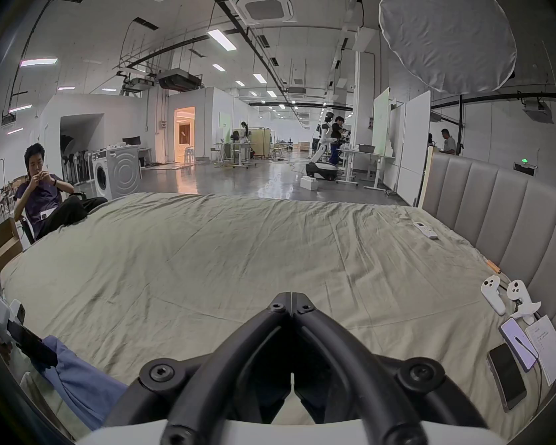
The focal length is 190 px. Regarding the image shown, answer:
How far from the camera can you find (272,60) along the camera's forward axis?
5.59 meters

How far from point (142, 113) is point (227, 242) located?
816.7 cm

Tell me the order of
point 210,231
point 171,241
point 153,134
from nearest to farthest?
point 171,241, point 210,231, point 153,134

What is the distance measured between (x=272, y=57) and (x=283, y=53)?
0.51 metres

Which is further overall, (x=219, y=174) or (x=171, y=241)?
(x=219, y=174)

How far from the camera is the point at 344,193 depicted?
3.07 m

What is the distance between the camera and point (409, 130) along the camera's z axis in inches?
93.00

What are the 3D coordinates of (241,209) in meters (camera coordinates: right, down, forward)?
(-0.168, -0.057, 0.856)

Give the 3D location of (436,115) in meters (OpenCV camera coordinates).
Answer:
(7.166, -4.871, 5.585)

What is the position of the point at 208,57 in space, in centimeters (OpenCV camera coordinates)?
(-271.2, -598.9, 488.3)

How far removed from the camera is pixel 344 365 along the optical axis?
0.05 meters

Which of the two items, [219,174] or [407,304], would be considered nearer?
[407,304]

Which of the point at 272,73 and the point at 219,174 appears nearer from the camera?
the point at 219,174

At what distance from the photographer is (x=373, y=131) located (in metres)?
3.70

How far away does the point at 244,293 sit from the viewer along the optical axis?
1.267ft

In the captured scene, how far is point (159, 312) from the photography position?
1.017 feet

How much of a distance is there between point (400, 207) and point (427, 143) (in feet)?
5.97

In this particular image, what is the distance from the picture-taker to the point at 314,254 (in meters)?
0.54

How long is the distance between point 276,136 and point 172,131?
425.8 centimetres

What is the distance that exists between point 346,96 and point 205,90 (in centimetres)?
545.3

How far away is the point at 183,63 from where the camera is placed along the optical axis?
4734 millimetres

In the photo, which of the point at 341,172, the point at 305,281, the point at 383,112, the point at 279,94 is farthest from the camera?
the point at 279,94

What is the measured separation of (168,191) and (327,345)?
394.9 cm
